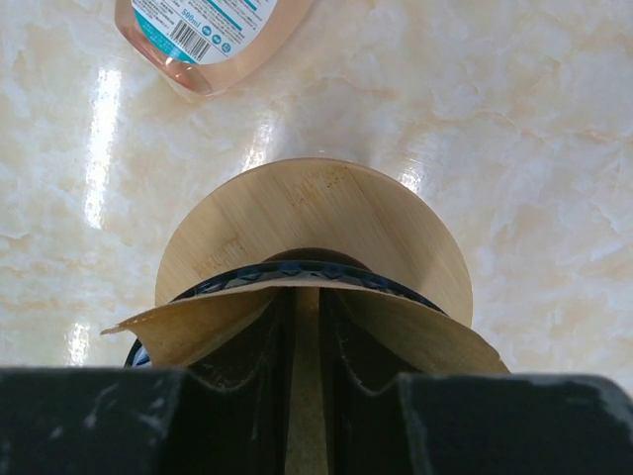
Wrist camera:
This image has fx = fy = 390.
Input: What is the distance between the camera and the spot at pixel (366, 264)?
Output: Approx. 13.7 cm
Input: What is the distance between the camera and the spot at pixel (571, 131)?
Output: Approx. 25.6 cm
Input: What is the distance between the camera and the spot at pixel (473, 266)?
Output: Approx. 29.3 cm
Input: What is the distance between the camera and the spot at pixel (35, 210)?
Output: Approx. 28.9 cm
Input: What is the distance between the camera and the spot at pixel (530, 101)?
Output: Approx. 25.0 cm
